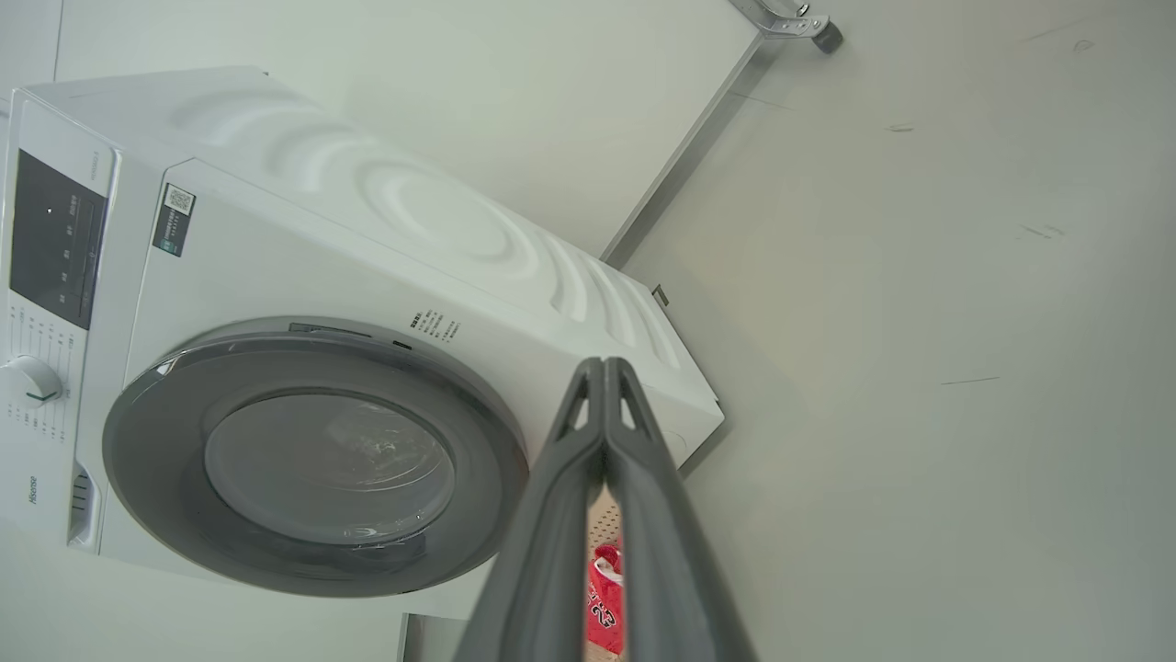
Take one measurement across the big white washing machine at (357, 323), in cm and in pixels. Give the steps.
Physical size ≈ 59.4 cm
Opposite edges: (316, 595), (384, 145)
Apparent size = √((384 − 316)² + (595 − 145)²) = 455 px
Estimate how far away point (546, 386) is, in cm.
50.6
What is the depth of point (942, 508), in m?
0.359
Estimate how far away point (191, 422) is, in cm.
46.1
